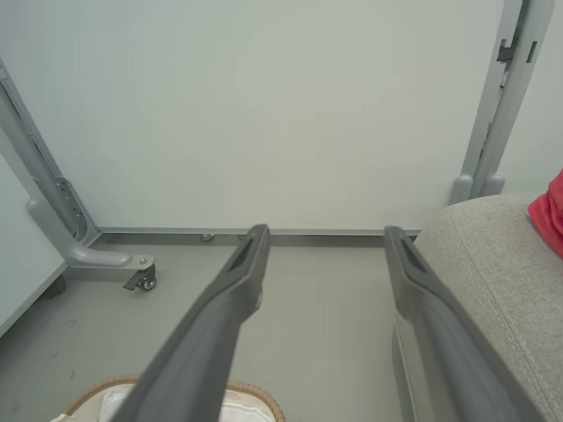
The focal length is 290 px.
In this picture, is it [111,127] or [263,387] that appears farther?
[111,127]

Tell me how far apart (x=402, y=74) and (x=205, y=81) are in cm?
37.7

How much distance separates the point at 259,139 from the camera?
62.9 centimetres

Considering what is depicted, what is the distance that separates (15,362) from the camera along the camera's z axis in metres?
0.629

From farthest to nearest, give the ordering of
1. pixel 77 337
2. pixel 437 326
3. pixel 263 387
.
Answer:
pixel 77 337 > pixel 263 387 > pixel 437 326

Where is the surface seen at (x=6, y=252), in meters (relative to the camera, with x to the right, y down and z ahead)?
(-0.545, 0.082, 0.609)

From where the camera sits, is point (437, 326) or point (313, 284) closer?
point (437, 326)

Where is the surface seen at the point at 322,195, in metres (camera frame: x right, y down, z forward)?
(0.100, -0.037, 0.684)

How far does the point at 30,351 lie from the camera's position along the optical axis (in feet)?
2.124

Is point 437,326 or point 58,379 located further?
point 58,379

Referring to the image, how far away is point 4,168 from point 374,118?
0.740 m

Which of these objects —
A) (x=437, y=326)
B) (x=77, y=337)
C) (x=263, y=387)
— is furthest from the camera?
(x=77, y=337)

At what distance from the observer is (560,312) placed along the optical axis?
7.95 inches

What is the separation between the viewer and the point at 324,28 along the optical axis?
489 millimetres

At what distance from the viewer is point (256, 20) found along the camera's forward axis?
49.9 centimetres

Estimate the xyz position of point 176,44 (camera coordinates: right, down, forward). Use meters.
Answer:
(-0.191, -0.307, 0.543)

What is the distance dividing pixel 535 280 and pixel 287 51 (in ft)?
1.666

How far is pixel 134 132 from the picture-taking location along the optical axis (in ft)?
2.181

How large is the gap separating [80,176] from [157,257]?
0.279m

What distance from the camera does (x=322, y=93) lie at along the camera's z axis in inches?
21.76

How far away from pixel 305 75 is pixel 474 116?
0.347 meters

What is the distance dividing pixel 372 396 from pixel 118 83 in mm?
765

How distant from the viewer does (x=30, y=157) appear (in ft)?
2.260
